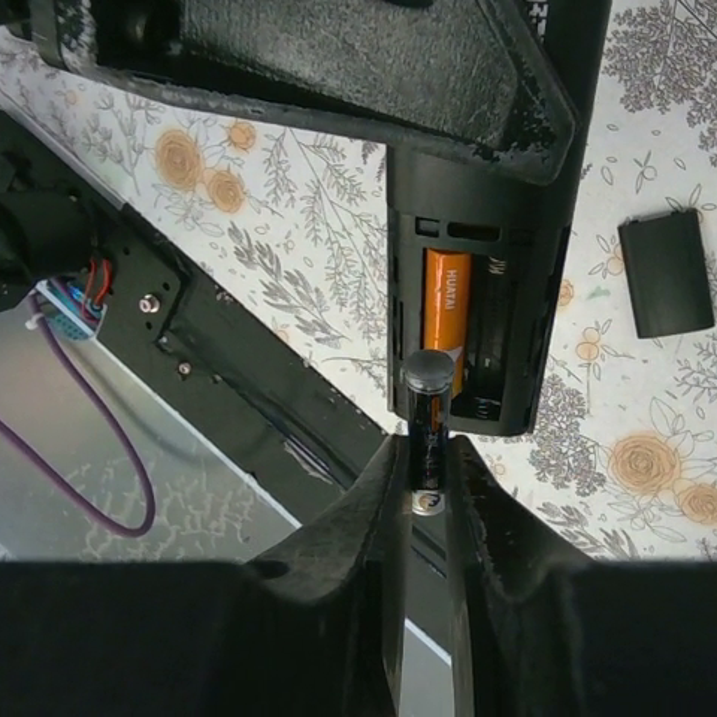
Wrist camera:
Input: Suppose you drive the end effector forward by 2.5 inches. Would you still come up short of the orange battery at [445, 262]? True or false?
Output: False
